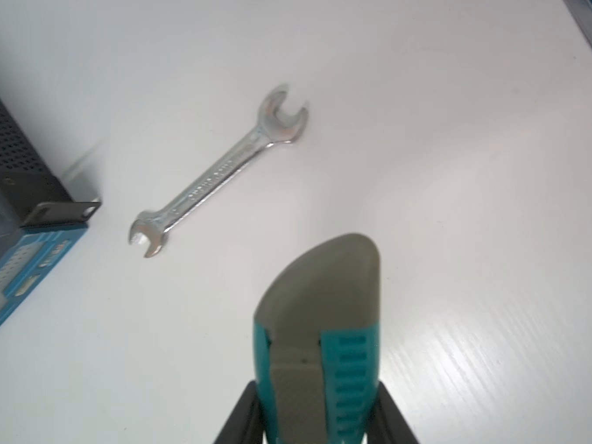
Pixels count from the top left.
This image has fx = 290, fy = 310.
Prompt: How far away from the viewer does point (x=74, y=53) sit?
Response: Somewhere near 228 millimetres.

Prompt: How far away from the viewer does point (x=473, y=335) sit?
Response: Somewhere near 172 millimetres.

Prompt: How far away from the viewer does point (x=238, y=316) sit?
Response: Somewhere near 209 millimetres.

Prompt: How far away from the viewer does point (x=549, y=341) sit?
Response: Somewhere near 162 millimetres.

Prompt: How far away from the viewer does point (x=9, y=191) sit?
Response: Somewhere near 199 millimetres.

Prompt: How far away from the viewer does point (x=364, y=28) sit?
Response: Somewhere near 179 millimetres.

